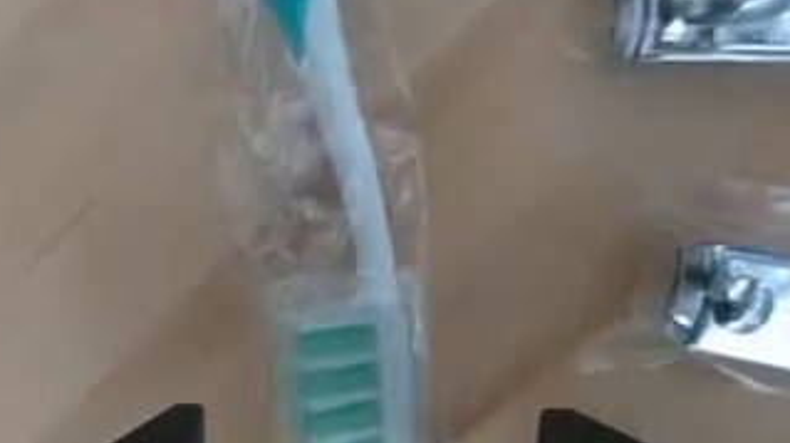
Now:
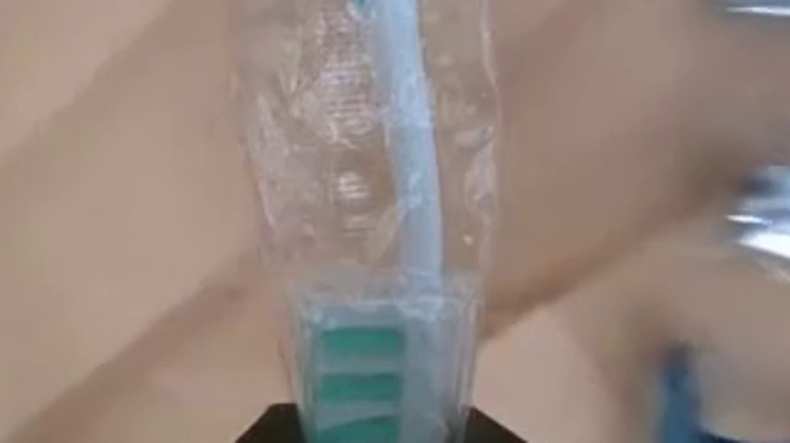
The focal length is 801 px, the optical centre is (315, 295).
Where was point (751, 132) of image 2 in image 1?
[674, 208]
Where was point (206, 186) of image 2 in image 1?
[4, 331]
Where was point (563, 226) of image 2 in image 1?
[458, 343]
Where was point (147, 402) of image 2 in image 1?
out of view
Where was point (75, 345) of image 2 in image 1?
out of view
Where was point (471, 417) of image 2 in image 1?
on the gripper
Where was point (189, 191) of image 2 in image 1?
out of view
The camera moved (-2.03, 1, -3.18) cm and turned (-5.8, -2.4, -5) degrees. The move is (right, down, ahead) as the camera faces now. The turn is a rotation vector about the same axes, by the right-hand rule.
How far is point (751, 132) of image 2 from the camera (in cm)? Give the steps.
Match in image 1: (674, 208)
Lens distortion: small
Without the rotation = (674, 208) rotated by (5.8, 2.4, 5) degrees = (731, 157)
Disparity in y = 157 − 132 = 25 px
Pixels from centre = 157 − 295 = -138 px
Depth = (focal length × move down − pixels from centre × move ahead) / disparity = (801 × 1 − (-138) × (-3.18)) / 25 = (801 − 438.84) / 25 = 362.16 / 25 = 14.5 cm
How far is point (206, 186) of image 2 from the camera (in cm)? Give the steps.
Match in image 1: (4, 331)
Lens distortion: small
Without the rotation = (4, 331) rotated by (5.8, 2.4, 5) degrees = (43, 225)
Disparity in x = 43 − 206 = -163 px
Pixels from centre = 43 − 315 = -272 px
Depth = (focal length × move right − pixels from centre × move ahead) / disparity = (801 × (-2.03) − (-272) × (-3.18)) / (-163) = (-1626.03 − 864.96) / (-163) = -2490.99 / (-163) = 15.3 cm
